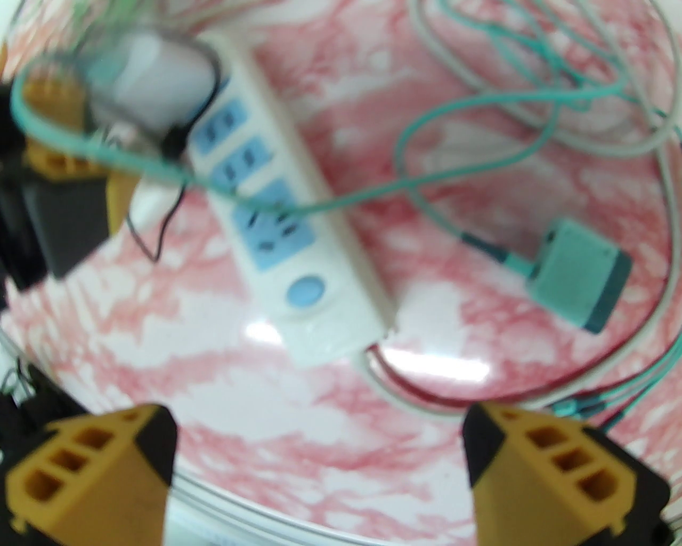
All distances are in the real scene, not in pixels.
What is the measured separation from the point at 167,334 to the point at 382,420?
0.161 meters

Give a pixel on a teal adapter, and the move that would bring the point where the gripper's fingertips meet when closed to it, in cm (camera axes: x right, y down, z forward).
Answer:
(578, 272), offset (10.7, -4.3, 2.9)

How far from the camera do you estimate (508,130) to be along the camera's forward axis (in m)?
0.142

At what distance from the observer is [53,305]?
0.310 m

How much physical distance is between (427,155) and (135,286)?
22.1cm

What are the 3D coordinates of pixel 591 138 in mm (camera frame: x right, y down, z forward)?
(134, -59, 125)

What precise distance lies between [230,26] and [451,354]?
23.2 centimetres

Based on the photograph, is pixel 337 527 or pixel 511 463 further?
pixel 337 527

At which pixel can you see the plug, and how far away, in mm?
(155, 75), 123 mm

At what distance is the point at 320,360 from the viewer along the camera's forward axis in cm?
16.4

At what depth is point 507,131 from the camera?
0.467 ft

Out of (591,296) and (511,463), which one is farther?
(591,296)

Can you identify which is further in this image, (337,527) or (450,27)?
(337,527)

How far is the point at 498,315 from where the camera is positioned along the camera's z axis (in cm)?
15.8

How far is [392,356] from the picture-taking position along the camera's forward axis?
0.595 feet

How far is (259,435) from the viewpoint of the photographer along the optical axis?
0.739 feet

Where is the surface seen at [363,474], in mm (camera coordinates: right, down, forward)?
(29, 143, 202)

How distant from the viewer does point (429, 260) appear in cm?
16.7

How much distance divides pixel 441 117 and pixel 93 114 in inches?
7.16
